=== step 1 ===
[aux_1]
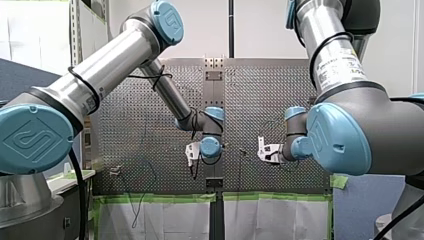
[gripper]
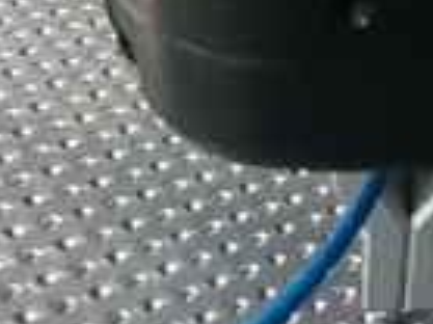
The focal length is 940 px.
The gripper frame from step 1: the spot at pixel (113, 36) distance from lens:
0.50m
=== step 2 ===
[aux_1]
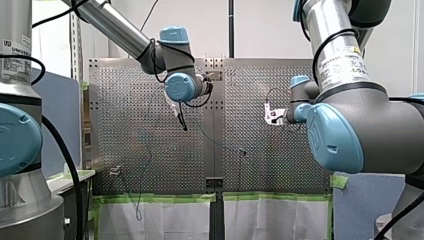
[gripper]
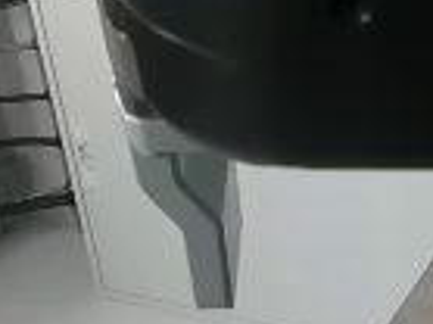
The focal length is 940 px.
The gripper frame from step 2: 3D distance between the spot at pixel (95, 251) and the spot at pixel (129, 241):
0.11m
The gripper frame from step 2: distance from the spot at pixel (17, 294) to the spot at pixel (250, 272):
0.60m
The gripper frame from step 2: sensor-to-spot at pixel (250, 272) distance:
1.91m
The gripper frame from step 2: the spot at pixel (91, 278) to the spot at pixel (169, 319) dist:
0.27m
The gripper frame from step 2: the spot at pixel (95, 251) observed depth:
2.12m
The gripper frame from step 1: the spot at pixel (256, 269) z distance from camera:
0.38m
